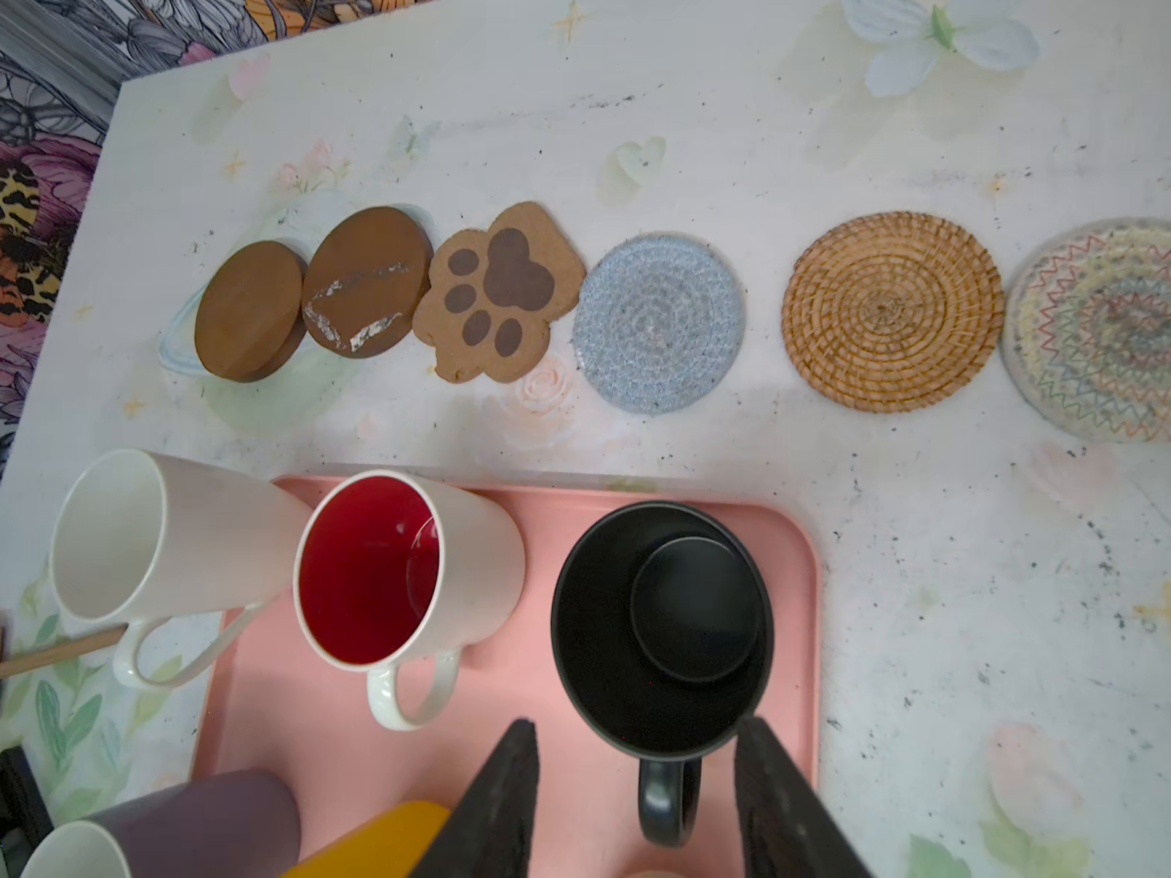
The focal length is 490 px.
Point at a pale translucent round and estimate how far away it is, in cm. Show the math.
Location: (1141, 328)
Edge pixels: (1143, 218), (1143, 442)
Size in the image = 442 - 218 = 224 px
Physical size ≈ 10.4 cm
Distance from the camera = focal length * physical size / size in the image = 490 * 10.4 / 224 = 22.8 cm
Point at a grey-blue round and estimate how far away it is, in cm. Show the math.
Location: (659, 323)
Edge pixels: (591, 384), (725, 261)
Size in the image = sqrt((725 - 591)^2 + (384 - 261)^2) = 182 px
Physical size ≈ 10.5 cm
Distance from the camera = focal length * physical size / size in the image = 490 * 10.5 / 182 = 28.3 cm
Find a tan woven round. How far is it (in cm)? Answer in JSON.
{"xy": [892, 309], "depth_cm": 26.2}
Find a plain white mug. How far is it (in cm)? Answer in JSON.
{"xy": [167, 532], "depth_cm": 23.3}
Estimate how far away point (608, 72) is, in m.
0.351
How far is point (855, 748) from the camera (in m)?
0.234
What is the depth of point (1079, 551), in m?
0.225
